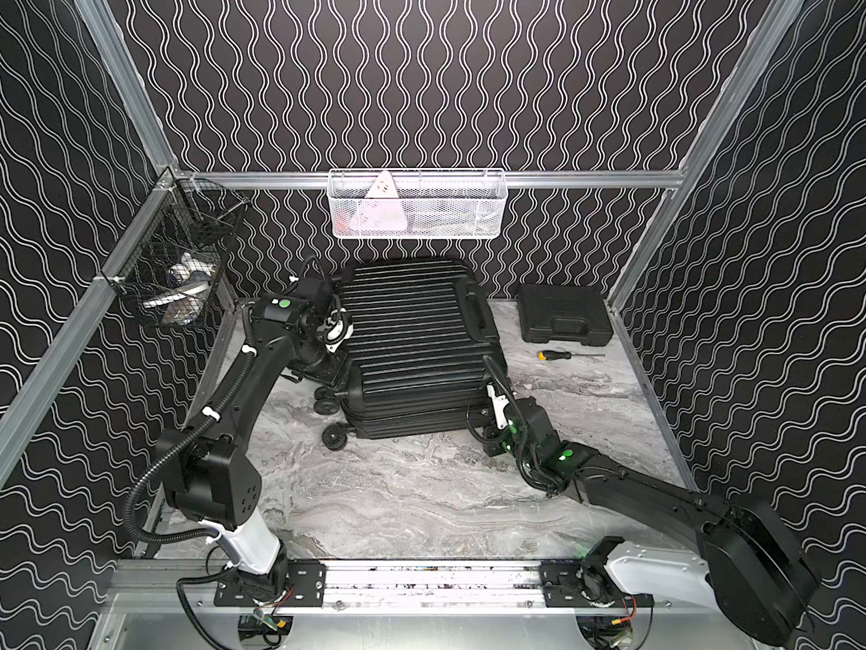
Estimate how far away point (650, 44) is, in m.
0.765
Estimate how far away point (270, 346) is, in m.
0.532
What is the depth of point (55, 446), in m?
0.635
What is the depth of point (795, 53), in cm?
69.6
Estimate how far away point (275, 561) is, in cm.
65.7
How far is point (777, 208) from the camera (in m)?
0.720
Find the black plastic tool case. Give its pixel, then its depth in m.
(572, 313), 1.126 m
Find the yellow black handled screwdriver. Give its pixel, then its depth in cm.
(543, 354), 107.9 cm
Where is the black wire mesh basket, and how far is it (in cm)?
(170, 272), 85.6 cm
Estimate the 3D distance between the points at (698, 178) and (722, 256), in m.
0.213
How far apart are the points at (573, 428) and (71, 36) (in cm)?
123.2
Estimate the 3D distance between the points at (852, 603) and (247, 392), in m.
0.897
